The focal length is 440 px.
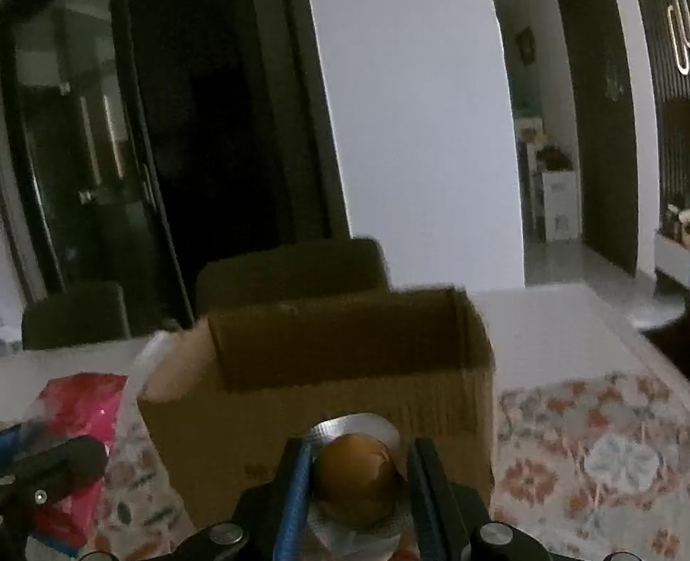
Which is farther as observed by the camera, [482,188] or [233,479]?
[482,188]

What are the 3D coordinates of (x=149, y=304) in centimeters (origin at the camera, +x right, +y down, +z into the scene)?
(-85.8, 8.7, 180.4)

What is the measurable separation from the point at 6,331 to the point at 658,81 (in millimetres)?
3644

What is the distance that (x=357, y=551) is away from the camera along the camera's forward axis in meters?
0.106

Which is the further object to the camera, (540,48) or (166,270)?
(540,48)

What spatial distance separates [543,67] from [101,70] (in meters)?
3.437

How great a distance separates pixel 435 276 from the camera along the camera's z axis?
152.9 cm

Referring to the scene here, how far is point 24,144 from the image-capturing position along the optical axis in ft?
5.176

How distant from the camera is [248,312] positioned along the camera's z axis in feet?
1.272

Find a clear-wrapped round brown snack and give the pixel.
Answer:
[358, 476]

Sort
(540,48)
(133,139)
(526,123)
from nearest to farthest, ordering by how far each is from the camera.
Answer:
1. (133,139)
2. (540,48)
3. (526,123)

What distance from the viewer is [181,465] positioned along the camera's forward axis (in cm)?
27.4

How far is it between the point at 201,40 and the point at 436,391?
1.708 m

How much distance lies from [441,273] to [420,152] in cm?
42.6

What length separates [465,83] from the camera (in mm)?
1310

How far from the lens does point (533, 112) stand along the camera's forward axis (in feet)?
12.059

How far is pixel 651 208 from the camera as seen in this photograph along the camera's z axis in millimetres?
2143

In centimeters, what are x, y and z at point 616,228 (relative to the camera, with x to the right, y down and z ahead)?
(190.4, -42.0, 268.8)
